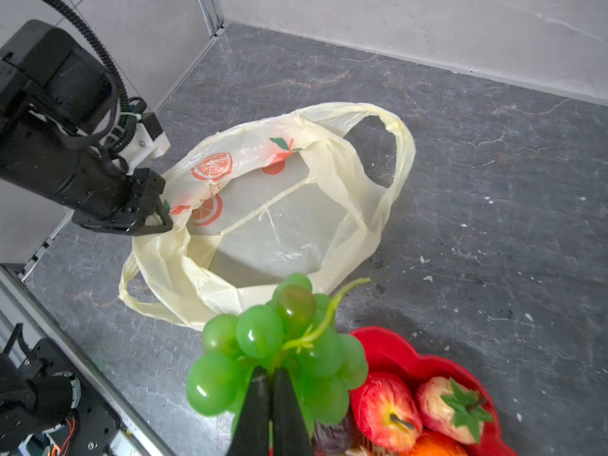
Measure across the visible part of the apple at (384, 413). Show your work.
Actual span ≈ 6.0 cm
Opposite edges: (357, 425), (413, 401)
Span in pixels = √((413 − 357)² + (425 − 401)²) = 61 px
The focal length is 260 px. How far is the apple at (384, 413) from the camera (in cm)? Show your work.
Depth = focal length × actual span ÷ span in pixels = 260 × 6.0 ÷ 61 = 25.6 cm
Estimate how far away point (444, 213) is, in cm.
37.5
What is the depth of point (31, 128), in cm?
20.6
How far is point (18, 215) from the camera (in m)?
0.515
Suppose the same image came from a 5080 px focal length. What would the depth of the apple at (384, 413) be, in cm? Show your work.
Depth = focal length × actual span ÷ span in pixels = 5080 × 6.0 ÷ 61 = 499.7 cm
